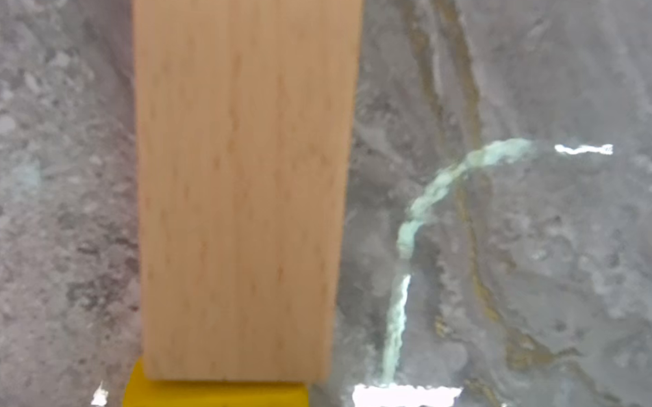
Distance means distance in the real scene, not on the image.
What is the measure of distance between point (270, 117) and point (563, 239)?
0.060 meters

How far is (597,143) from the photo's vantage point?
0.293ft

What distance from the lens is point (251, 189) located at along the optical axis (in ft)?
0.208

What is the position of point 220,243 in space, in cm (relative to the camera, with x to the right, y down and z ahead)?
(-1.5, 0.5, 6.4)

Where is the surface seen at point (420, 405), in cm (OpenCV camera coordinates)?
(1.8, 3.8, 9.3)

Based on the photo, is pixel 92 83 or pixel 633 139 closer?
pixel 92 83

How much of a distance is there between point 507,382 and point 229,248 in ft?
0.212

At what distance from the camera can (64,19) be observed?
6.7cm

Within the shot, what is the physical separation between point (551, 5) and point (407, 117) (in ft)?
0.089

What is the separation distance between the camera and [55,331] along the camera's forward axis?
2.95 inches

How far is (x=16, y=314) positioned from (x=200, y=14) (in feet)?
0.192

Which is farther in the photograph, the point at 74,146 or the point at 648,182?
the point at 648,182

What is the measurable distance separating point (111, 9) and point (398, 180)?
5.3 centimetres

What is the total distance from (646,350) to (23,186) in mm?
120

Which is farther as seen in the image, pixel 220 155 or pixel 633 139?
pixel 633 139

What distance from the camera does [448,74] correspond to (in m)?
0.082

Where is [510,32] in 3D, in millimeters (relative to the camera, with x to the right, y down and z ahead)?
(28, -25, 82)

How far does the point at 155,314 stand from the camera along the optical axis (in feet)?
0.209

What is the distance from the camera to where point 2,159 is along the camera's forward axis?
2.69 inches

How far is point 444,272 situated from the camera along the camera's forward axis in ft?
0.290

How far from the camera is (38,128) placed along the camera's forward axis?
2.71 inches
